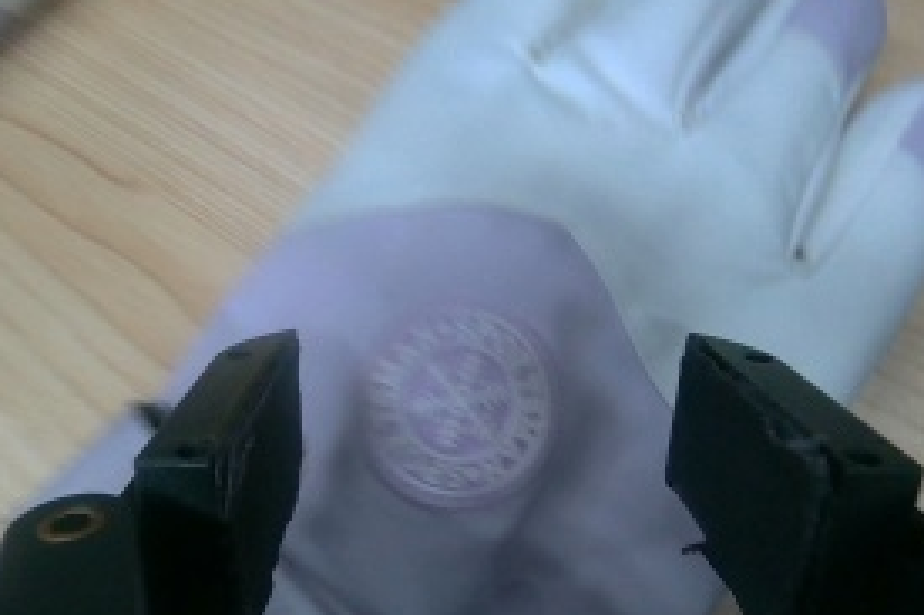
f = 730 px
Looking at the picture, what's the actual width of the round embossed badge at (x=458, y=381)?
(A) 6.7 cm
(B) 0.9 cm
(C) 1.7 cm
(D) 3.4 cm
D

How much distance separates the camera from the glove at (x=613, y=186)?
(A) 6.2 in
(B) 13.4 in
A

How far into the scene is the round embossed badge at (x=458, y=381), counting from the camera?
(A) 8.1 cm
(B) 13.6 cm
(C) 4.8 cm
B

